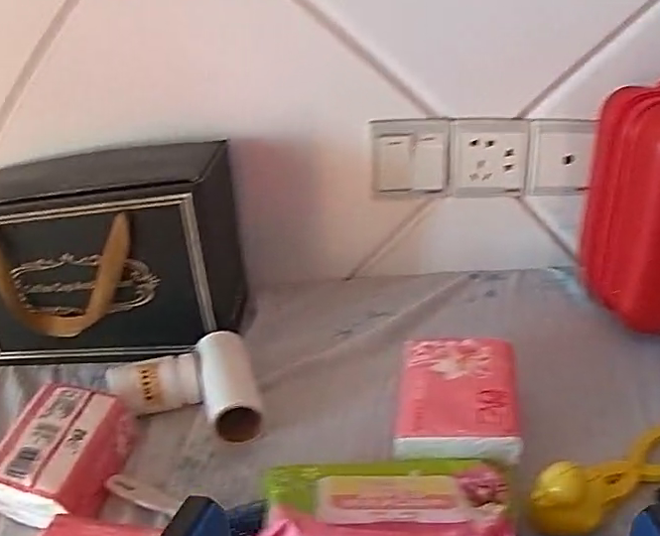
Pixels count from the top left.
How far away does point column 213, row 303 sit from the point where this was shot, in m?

0.55 meters

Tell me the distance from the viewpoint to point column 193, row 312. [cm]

55 centimeters

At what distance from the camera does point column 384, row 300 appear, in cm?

64 centimeters

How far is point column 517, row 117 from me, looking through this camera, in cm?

60 centimeters

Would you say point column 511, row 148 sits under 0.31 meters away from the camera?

nope

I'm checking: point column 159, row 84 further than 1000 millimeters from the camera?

nope

